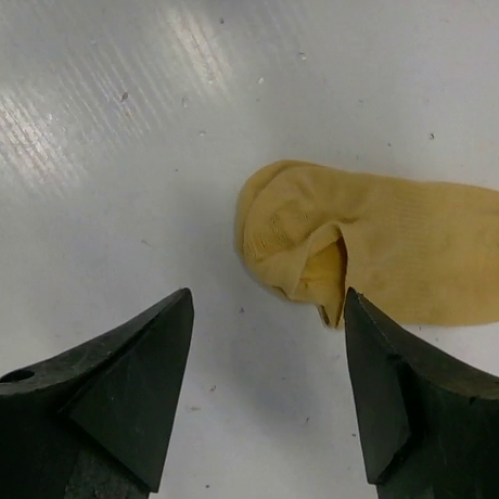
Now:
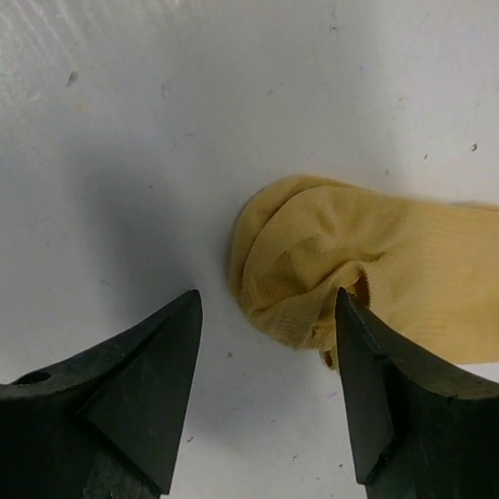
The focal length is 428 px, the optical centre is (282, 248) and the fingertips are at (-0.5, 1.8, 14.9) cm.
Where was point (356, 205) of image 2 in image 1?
[331, 179]
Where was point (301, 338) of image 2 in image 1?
[292, 284]
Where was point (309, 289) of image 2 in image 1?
[296, 244]
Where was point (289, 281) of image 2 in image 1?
[280, 238]
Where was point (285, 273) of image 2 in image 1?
[276, 232]
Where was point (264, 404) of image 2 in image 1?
[273, 359]
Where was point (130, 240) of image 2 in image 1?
[162, 209]
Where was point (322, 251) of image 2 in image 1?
[305, 214]
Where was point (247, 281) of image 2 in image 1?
[247, 237]
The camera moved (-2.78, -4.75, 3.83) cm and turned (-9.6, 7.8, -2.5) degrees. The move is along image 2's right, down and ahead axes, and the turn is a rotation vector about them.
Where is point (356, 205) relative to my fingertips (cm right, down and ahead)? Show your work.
Same point in image 1: (331, 179)
Lens distortion: small
Corrected for the turn = (331, 179) rotated by (9.6, -7.8, 2.5) degrees = (278, 104)
Shift in y = 104 - 205 = -101 px
Pixels from centre = 104 - 248 = -144 px
Depth = (focal length * move down - pixels from centre * move ahead) / shift = (428 * (-4.75) - (-144) * 3.83) / (-101) = (-2033 - (-551.52)) / (-101) = -1481.48 / (-101) = 14.7 cm
Right of the camera = (x - centre x) * depth / focal length = (356 - 282) * 14.7 / 428 = 2.5 cm
Down from the camera = (y - centre y) * depth / focal length = (205 - 248) * 14.7 / 428 = -1.5 cm
From the fingertips = (right, down, depth) - fingertips = (2.5, -1.5, 14.7) - (-0.5, 1.8, 14.9) = (3.0, -3.3, -0.2) cm
Is that point where the fingertips would close? no
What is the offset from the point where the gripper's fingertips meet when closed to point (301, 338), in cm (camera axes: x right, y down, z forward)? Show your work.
Same point in image 1: (292, 284)
Lens distortion: small
Corrected for the turn = (292, 284) rotated by (9.6, -7.8, 2.5) degrees = (233, 211)
Shift in y = 211 - 338 = -127 px
Pixels from centre = 211 - 248 = -37 px
Depth = (focal length * move down - pixels from centre * move ahead) / shift = (428 * (-4.75) - (-37) * 3.83) / (-127) = (-2033 - (-141.71)) / (-127) = -1891.29 / (-127) = 14.9 cm
Right of the camera = (x - centre x) * depth / focal length = (301 - 282) * 14.9 / 428 = 0.7 cm
Down from the camera = (y - centre y) * depth / focal length = (338 - 248) * 14.9 / 428 = 3.1 cm
From the fingertips = (right, down, depth) - fingertips = (0.7, 3.1, 14.9) - (-0.5, 1.8, 14.9) = (1.2, 1.3, 0.0) cm
Is that point where the fingertips would close? yes
